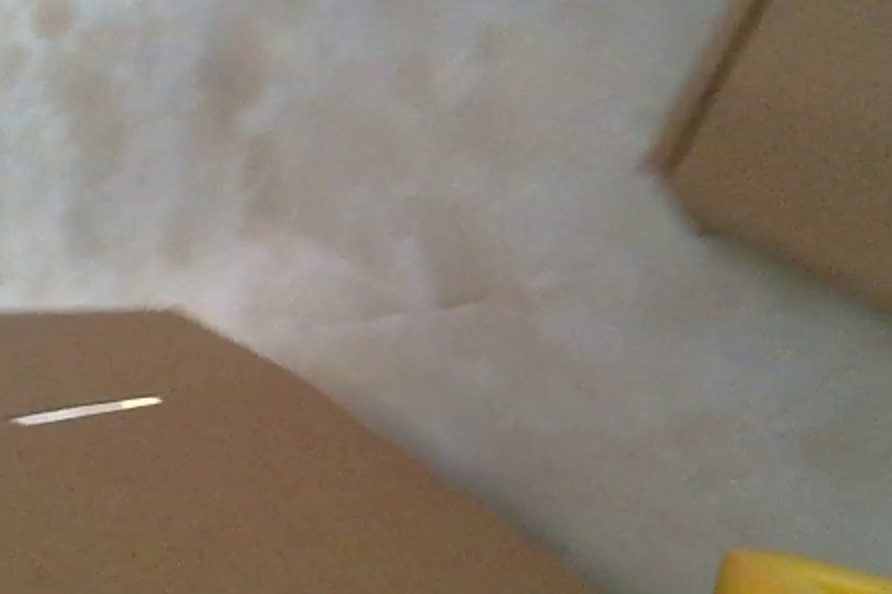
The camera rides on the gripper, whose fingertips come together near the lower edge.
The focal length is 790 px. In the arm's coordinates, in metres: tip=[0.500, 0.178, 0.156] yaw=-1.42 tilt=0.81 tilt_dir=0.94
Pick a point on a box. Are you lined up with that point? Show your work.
Box: at (233, 581)
Where the gripper would land, going straight down: (666, 464)
Gap right in the picture ≈ -0.055 m
Gap up in the picture ≈ -0.016 m
Picture right, in the arm's axes = (cos(yaw), sin(yaw)) = (cos(-1.42), sin(-1.42)) = (0.150, -0.989)
Picture up, in the arm's axes = (-sin(yaw), cos(yaw)) = (0.989, 0.150)
Move = gap right * picture right + gap up * picture up = -0.055 * (0.150, -0.989) + (-0.016) * (0.989, 0.150) = (-0.024, 0.052) m
Target = tip + move = (0.500, 0.178) + (-0.024, 0.052) = (0.476, 0.230) m
Distance to move = sqrt((-0.024)^2 + 0.052^2) = 0.057 m
Lined up (within 0.02 m)? 0.057 >= 0.02, so no
